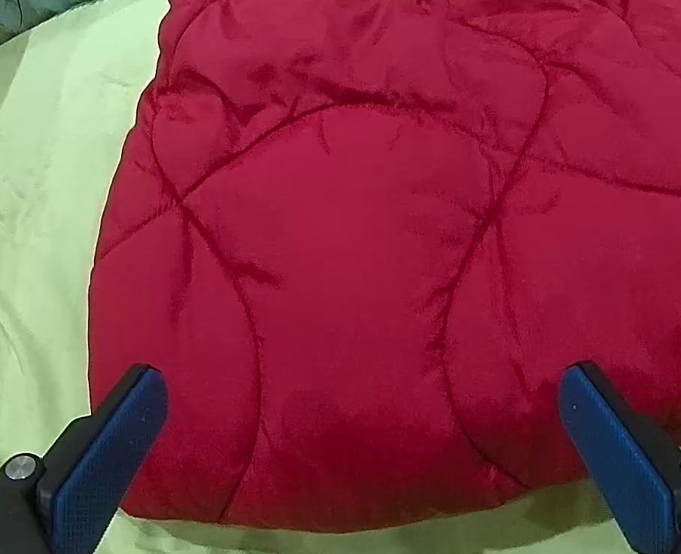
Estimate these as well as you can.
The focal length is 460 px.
- What's the distance to the point at 566,275 from the camera position (inches)?
- 5.3 inches
- Looking at this photo, what's the depth of the red quilted comforter near 482,229 (inches)?
- 6.1 inches
- Let me know the depth of the point at 347,382. (Unit: inches)
- 5.5 inches
- Please identify which of the point at 167,478 and the point at 621,28 is nearest the camera.
- the point at 167,478
- From the camera's viewpoint, is the point at 172,347 closer in than the point at 7,255?
- yes
- Quick one: depth of the point at 495,400 (inches)?
- 5.0 inches
